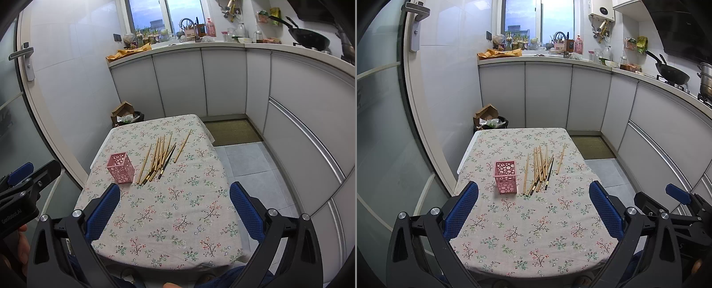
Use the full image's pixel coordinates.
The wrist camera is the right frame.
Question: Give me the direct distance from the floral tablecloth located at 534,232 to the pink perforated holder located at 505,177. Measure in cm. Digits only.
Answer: 20.3

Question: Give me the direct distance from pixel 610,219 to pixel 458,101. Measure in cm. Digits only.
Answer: 90.1

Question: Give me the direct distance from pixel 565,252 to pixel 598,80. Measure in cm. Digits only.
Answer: 128.3

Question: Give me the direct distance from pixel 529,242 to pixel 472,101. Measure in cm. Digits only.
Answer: 100.0

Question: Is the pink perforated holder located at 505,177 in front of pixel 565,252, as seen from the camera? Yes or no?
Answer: no

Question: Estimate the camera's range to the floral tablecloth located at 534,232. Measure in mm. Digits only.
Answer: 353

